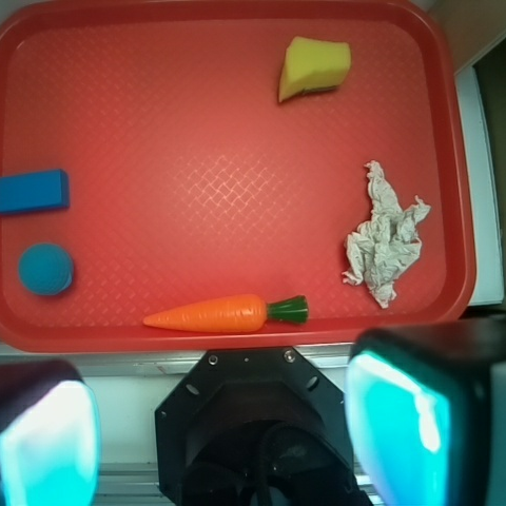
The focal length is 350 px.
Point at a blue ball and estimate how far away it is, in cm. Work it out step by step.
Location: (46, 268)
Endpoints: (18, 269), (73, 269)
Size in the image = 73 - 18 = 55 px
Physical size ~ 4.1 cm
Distance = focal length * physical size / size in the image = 350 * 4.1 / 55 = 26.1 cm
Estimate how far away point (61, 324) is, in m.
0.29
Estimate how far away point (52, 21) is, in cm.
30.0
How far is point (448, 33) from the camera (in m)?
0.30
